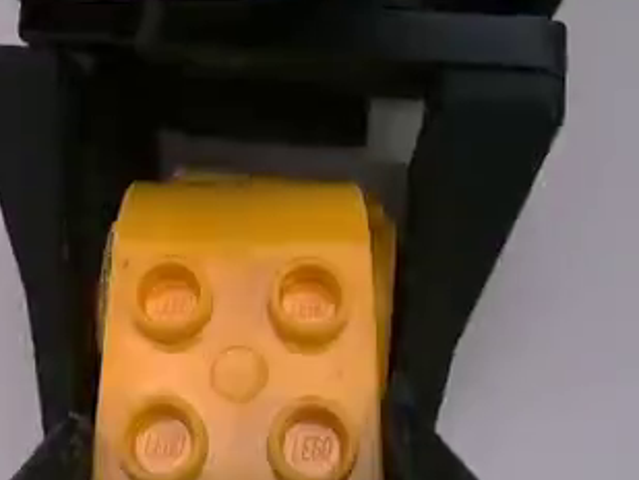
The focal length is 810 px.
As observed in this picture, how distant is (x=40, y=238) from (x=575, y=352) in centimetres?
11.3

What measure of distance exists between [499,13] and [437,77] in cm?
1.8

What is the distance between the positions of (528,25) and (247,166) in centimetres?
9.1

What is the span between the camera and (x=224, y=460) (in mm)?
88

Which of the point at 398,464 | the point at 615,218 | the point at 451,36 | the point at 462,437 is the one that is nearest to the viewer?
the point at 398,464

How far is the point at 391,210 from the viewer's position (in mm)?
193

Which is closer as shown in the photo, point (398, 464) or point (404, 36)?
point (398, 464)

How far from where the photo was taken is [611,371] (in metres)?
0.178

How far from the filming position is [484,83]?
126mm

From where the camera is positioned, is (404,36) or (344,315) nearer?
(344,315)

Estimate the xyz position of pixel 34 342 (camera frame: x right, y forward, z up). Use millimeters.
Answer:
(-52, 144, -18)

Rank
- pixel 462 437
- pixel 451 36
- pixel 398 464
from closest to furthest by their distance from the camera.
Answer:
pixel 398 464 → pixel 451 36 → pixel 462 437

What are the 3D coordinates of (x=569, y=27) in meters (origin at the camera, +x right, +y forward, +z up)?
(0.066, 0.219, 0.057)

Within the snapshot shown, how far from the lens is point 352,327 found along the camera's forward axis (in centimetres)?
9.4

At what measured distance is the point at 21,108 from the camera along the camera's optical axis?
0.433 ft

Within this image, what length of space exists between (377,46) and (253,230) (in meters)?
0.044

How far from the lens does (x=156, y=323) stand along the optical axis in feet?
0.300

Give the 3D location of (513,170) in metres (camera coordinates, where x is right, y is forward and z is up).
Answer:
(0.030, 0.128, 0.011)

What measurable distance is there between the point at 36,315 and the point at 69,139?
0.108 ft

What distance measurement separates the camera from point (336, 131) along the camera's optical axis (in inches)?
7.40

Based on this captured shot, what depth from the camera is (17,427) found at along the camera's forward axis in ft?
0.562

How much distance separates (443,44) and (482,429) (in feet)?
0.276

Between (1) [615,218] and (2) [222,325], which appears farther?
(1) [615,218]
